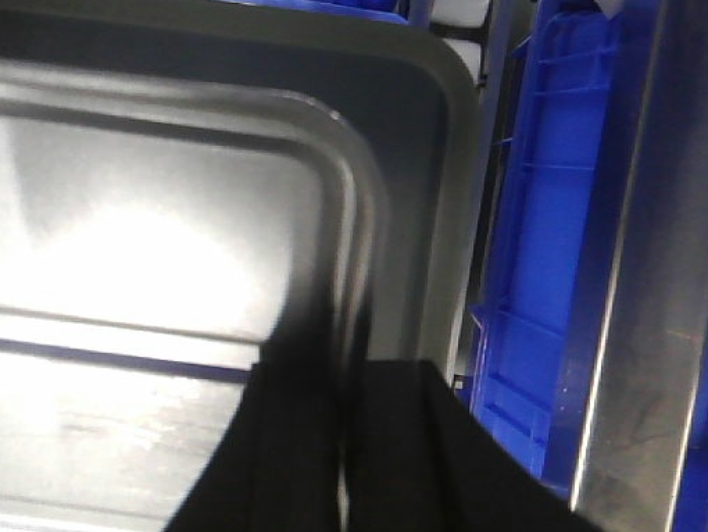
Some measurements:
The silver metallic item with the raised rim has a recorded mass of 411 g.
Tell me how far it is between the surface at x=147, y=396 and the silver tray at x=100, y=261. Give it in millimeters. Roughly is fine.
~32 millimeters
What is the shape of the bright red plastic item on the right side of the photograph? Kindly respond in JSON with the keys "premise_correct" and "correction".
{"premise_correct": false, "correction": "The plastic item on the right side is blue, not red, and it has a ribbed, grid-like form."}
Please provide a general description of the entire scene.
The photograph looks closely at a shiny metallic surface with a rounded, raised rim, which resembles a tray or a sink. Bright blue plastic with a ribbed or grid-like structure is visible along the right side and at the top. A dark, blurred shape, probably part of the gripper, extends up from the bottom edge.
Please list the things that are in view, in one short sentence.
In view are a silver metallic surface with a raised rim, blue ribbed plastic, a metallic strip on the right, and a dark blurred shape at the bottom.
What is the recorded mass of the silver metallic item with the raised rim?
The recorded mass of the silver metallic item is 411 g.
